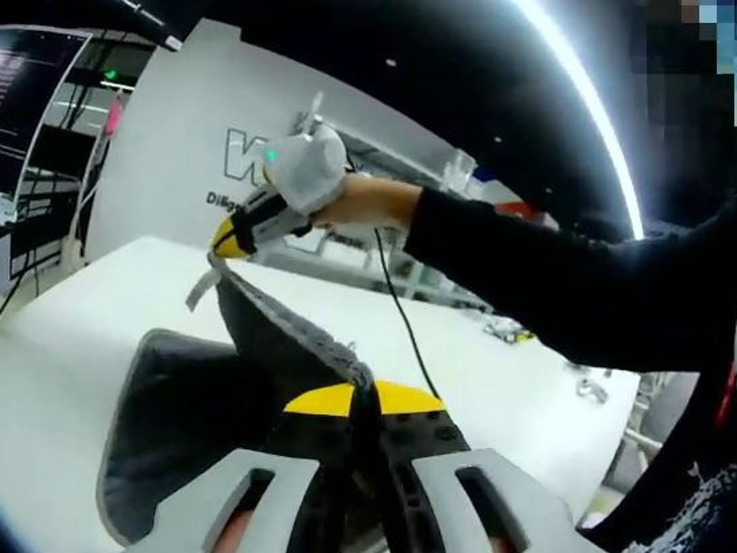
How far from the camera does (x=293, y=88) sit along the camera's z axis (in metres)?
2.548

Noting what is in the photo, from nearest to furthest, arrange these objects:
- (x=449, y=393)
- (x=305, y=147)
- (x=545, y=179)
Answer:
(x=305, y=147) → (x=449, y=393) → (x=545, y=179)

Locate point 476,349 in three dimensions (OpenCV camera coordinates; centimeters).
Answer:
(36.1, 24.7, 89.1)

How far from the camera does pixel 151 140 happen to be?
1.948 meters

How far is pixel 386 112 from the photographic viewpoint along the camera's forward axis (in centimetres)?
314.7

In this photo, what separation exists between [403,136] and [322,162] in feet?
11.784

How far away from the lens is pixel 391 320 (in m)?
0.937

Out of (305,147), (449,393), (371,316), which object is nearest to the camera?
(305,147)

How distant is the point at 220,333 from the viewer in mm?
434

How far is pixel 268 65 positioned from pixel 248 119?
0.685 metres

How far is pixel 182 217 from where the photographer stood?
2.357 metres

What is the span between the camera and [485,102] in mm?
2528

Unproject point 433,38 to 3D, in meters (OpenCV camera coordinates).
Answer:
(0.600, -2.099, 1.830)

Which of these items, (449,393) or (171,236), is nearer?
(449,393)

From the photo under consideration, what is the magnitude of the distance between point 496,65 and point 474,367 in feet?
8.663

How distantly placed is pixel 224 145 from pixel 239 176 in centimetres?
37.3

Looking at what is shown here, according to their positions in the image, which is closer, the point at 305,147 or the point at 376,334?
the point at 305,147

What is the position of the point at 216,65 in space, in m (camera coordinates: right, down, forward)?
(-1.587, -2.179, 2.042)

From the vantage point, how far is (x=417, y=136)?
3460mm

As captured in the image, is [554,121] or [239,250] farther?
[554,121]

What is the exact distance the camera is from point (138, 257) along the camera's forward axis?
1.920 feet

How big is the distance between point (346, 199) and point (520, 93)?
298.0 cm

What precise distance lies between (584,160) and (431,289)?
268.9 cm
